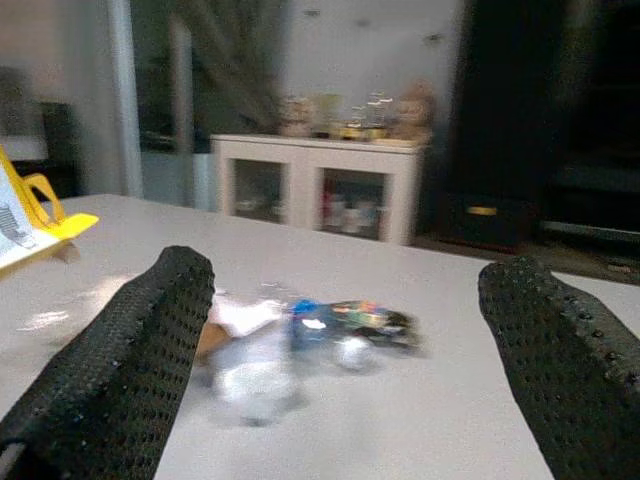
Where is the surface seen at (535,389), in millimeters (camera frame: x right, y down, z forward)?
(42, 30, 79)

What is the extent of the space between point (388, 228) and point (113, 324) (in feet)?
3.895

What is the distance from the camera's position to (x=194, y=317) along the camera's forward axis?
88 millimetres

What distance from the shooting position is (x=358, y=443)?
1.027 feet

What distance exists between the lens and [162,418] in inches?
2.93

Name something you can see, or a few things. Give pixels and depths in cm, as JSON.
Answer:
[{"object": "white cabinet", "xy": [320, 191], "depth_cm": 129.7}, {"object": "colourful wrapper", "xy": [350, 318], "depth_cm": 46.1}]

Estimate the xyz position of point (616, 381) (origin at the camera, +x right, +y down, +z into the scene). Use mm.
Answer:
(44, 21, 59)

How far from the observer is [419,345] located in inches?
17.92

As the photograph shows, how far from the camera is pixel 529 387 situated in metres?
0.081

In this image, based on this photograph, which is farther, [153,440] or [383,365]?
[383,365]

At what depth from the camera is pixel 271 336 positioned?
1.340ft

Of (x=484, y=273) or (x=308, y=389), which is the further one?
(x=308, y=389)

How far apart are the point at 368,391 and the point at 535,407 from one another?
31.6 cm

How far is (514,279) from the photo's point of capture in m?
0.088

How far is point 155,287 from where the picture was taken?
7.3cm

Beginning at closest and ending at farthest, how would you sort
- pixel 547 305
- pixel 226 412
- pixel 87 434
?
pixel 87 434 → pixel 547 305 → pixel 226 412

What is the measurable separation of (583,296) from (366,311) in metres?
0.395

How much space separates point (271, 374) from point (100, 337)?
0.989 feet
